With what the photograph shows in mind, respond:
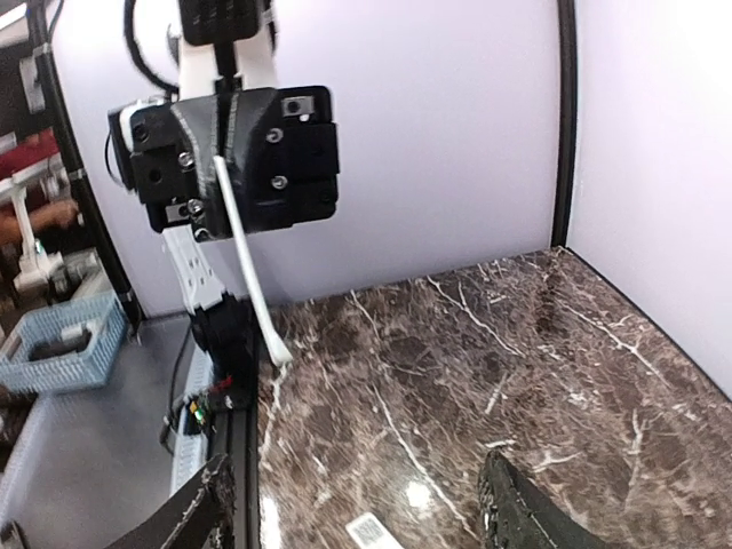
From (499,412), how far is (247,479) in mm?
355

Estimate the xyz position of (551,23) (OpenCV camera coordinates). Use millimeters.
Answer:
(414, -530, 636)

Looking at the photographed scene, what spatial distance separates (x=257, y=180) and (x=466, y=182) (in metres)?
0.697

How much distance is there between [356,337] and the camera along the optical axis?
0.679 metres

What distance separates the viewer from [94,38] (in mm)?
502

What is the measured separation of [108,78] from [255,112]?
648 mm

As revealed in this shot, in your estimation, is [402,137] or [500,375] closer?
[500,375]

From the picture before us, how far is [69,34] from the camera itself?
483 millimetres

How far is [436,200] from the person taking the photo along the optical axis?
793 millimetres

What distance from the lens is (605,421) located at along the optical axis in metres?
0.445

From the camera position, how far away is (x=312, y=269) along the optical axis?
81.1 centimetres

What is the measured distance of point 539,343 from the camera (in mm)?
598

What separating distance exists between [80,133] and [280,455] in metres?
0.670

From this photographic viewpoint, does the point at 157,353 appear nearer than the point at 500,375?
No

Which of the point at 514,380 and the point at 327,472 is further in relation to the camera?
the point at 514,380

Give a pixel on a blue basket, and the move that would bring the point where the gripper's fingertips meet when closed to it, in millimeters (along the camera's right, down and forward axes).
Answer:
(57,343), offset (-677, 103, 610)

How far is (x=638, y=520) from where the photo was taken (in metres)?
0.313

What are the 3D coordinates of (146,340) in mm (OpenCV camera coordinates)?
(-435, 136, 732)
